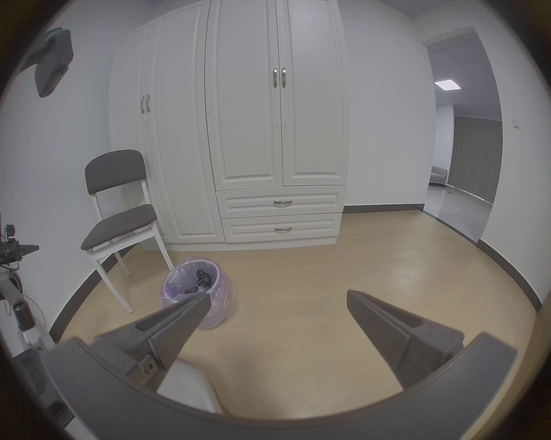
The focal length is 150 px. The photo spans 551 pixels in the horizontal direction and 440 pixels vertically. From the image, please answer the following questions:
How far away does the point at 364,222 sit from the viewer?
1372 mm

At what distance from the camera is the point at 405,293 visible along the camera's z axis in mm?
596

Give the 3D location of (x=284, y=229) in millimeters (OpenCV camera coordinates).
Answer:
(59, 58, 972)

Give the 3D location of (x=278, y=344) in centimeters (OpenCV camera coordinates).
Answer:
(1.4, 48.1, 47.7)

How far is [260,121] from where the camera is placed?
2.250 ft

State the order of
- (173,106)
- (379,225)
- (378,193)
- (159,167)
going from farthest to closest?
(378,193) → (379,225) → (159,167) → (173,106)

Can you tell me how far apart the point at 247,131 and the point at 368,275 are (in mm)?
1059

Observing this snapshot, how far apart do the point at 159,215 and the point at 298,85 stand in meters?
1.185

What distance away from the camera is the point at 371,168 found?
52.31 inches

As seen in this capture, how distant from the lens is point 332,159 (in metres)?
0.791

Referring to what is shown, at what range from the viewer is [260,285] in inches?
30.01

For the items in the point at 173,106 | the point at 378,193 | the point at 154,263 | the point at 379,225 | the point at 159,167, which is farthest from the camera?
the point at 378,193

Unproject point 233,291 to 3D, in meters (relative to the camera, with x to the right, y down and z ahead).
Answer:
(-0.161, 0.276, 0.534)

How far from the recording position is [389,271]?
76.0cm

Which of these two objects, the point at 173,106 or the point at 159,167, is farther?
the point at 159,167

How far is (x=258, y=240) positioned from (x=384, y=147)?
1544mm

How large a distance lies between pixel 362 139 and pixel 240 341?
1741 mm

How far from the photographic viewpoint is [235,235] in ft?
3.207

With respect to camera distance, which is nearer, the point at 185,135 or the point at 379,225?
the point at 185,135

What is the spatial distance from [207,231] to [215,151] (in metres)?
0.523

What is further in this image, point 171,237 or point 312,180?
point 171,237

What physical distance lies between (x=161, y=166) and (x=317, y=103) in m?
0.964

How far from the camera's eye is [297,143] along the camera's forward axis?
2.449 ft
